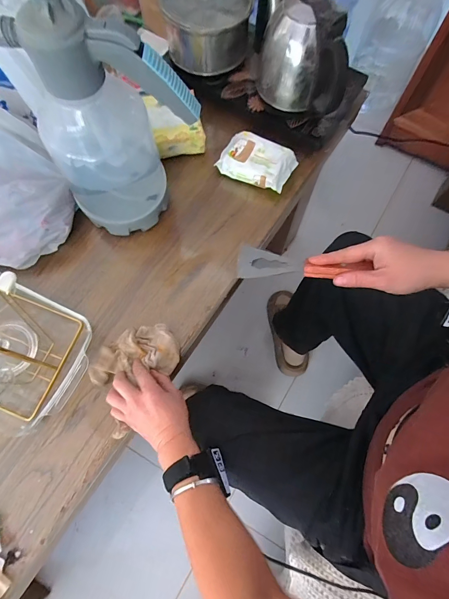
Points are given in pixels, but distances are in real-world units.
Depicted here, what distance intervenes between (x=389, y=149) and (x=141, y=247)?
4.078 feet

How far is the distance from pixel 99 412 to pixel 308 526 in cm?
35.4

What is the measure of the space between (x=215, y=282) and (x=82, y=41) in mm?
329

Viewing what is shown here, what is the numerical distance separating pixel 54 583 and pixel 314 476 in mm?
847

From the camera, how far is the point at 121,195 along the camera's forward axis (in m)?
0.514

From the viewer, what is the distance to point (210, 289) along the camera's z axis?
1.775ft

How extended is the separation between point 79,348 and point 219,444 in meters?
0.270

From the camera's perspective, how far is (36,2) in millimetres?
320

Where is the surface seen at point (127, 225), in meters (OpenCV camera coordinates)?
(-0.162, -0.116, 0.537)

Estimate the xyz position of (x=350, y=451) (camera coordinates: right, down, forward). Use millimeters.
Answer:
(189, 233, 439)

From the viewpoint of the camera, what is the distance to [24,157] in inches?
19.40

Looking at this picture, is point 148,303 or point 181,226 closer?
point 148,303

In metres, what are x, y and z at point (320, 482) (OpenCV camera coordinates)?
(0.140, 0.271, 0.421)

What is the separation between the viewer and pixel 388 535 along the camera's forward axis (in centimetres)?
20.4

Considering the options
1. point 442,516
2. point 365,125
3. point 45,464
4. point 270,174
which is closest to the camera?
point 442,516

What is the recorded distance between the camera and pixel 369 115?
156.1 cm

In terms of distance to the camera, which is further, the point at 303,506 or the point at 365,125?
the point at 365,125

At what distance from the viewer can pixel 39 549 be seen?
38.4 centimetres

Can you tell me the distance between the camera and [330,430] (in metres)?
0.481

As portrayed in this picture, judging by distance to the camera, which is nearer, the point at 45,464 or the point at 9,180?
the point at 45,464

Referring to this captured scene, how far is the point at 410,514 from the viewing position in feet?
0.643

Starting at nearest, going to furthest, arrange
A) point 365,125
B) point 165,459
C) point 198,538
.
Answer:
point 198,538 → point 165,459 → point 365,125

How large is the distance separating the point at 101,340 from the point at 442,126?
1403 mm
